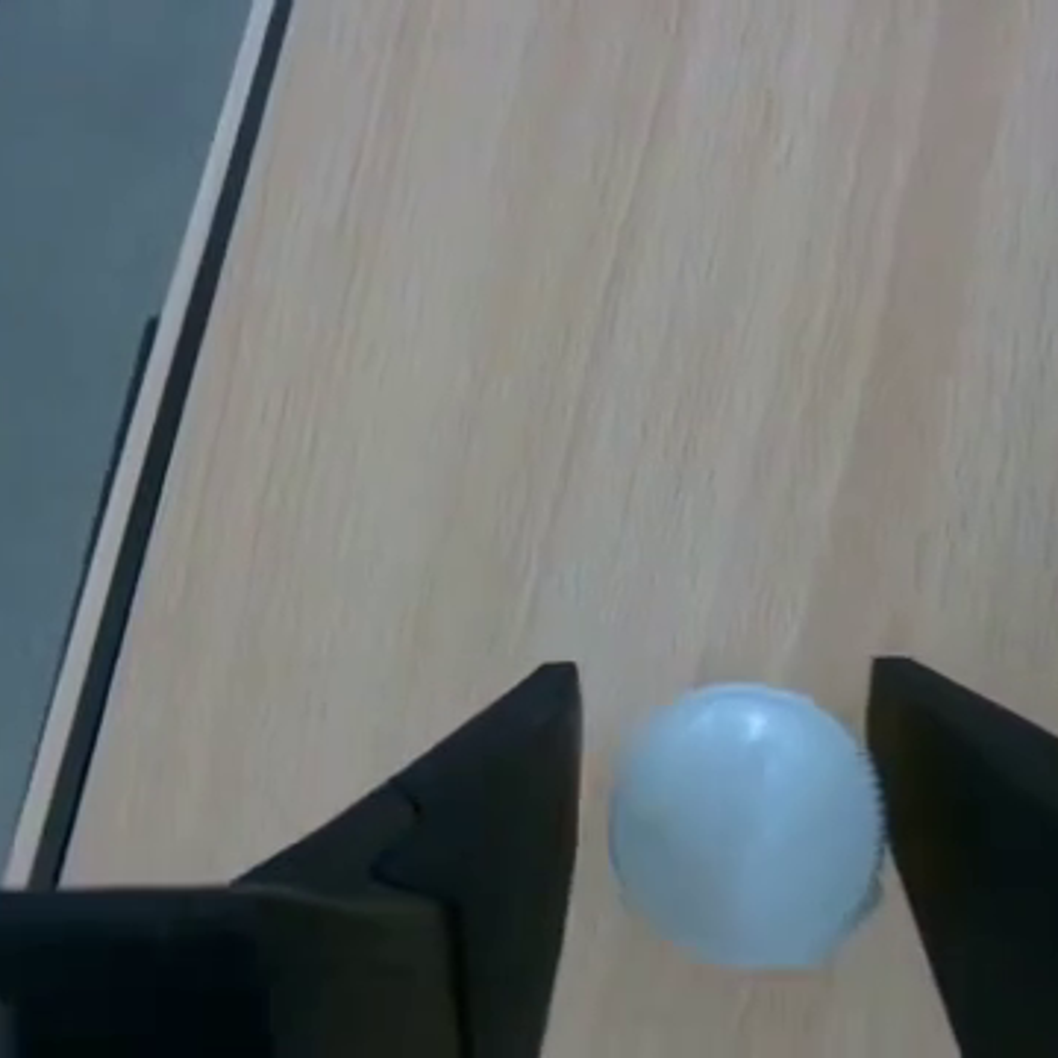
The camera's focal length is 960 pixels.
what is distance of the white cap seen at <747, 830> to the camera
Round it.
9 centimeters

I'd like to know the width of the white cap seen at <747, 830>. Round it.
3 centimeters

